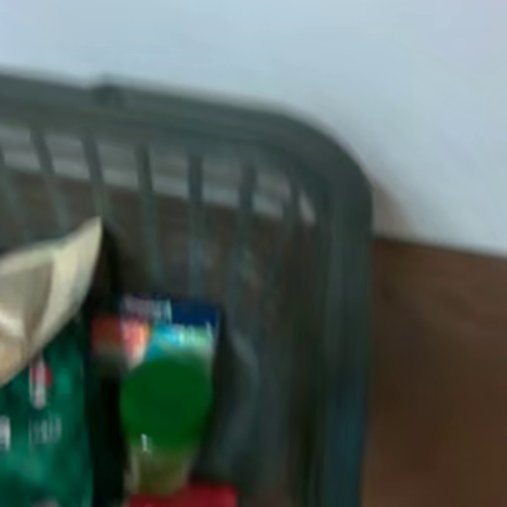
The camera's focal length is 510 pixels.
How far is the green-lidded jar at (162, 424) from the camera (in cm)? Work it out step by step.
Real span ≈ 5.8 cm
Edges: (122, 424), (206, 424)
Span in pixels = 206 − 122 = 84 px
Depth = focal length × real span ÷ span in pixels = 510 × 5.8 ÷ 84 = 35.2 cm
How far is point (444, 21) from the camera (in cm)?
40.7
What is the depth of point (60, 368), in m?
0.35
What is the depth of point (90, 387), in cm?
36.1
